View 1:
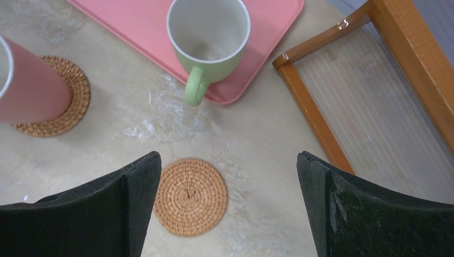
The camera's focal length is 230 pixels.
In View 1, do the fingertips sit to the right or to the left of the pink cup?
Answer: right
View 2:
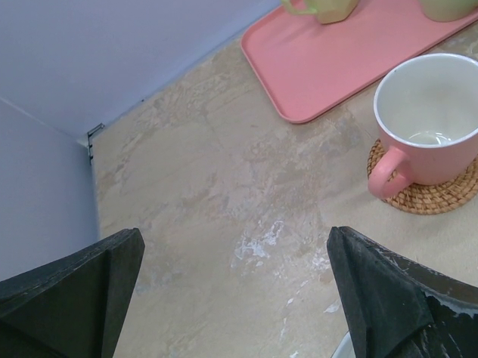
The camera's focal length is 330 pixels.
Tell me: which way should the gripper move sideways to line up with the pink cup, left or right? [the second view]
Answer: right
